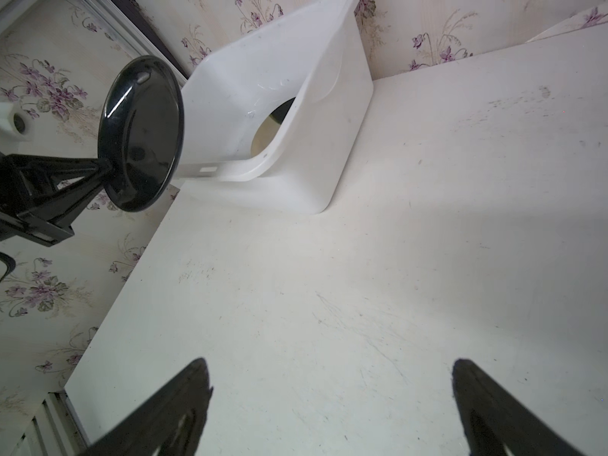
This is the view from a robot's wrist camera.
The scene depth at the surface at <306, 427> is 268 mm.
The z-distance from the camera to the surface at <420, 305> is 255 mm.
By my estimate, the surface at <450, 239> is 266 mm from the camera.
Seen from the camera, the surface at <435, 55> lies at a depth of 415 mm.
Going straight from the surface at <420, 305> to the surface at <450, 239> covers 76 mm.
From the viewpoint of this photo, the surface at <439, 320> is 240 mm away.
